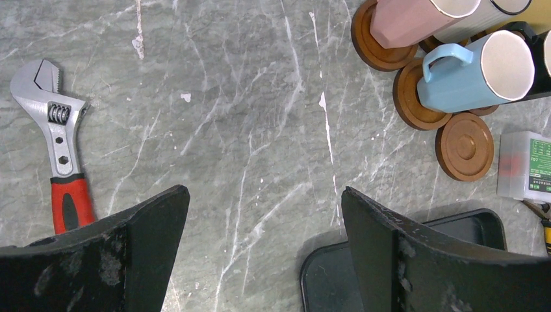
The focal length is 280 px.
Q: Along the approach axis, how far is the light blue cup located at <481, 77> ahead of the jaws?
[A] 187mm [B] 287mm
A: A
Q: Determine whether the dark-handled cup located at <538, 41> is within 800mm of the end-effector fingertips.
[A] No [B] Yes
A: B
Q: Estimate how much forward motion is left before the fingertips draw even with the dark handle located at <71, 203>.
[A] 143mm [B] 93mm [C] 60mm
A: C
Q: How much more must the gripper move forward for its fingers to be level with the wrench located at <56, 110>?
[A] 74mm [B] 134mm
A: B
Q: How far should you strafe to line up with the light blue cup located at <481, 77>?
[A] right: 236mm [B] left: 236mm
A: A
